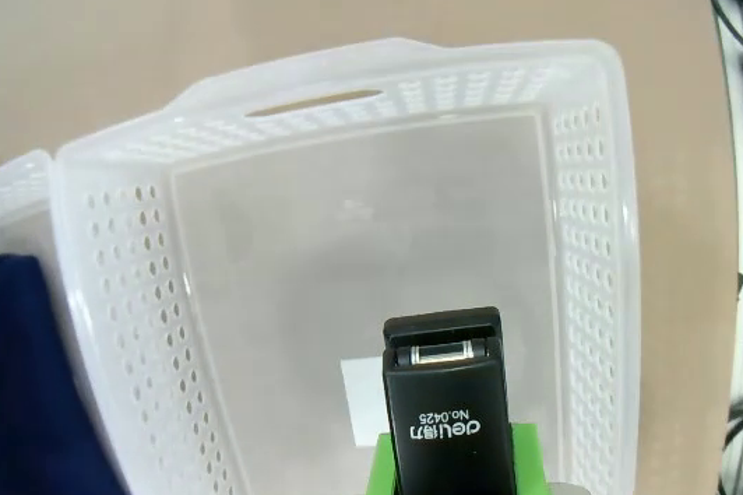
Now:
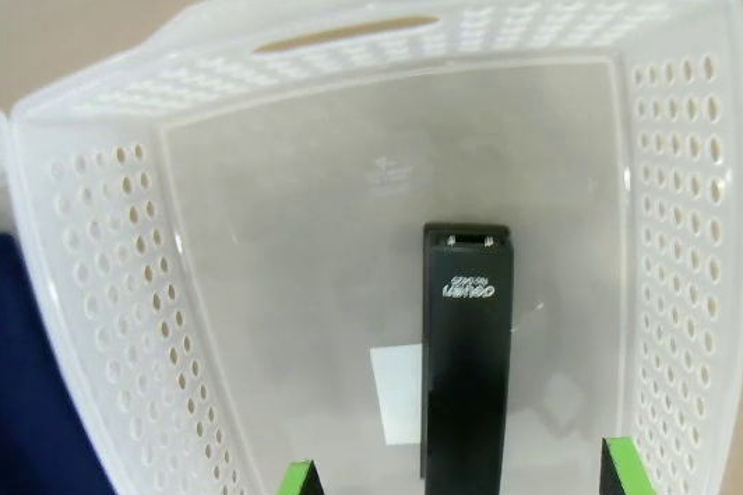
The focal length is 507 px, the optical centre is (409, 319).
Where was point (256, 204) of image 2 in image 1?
[247, 238]
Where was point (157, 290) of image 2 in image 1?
[164, 306]
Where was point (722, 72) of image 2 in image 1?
[605, 117]
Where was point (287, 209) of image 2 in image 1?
[272, 242]
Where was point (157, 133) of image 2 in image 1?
[167, 176]
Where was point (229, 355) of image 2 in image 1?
[223, 366]
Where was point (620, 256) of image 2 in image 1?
[551, 278]
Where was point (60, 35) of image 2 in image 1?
[85, 89]
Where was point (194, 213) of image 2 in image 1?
[197, 244]
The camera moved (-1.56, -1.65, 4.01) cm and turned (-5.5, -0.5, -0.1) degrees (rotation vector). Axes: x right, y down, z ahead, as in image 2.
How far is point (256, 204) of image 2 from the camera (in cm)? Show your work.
Same point in image 1: (247, 238)
Lens distortion: too large to triangulate
Estimated depth ~ 19.4 cm
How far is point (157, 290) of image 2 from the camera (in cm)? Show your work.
Same point in image 1: (164, 306)
Lens distortion: too large to triangulate
Estimated depth ~ 18.7 cm
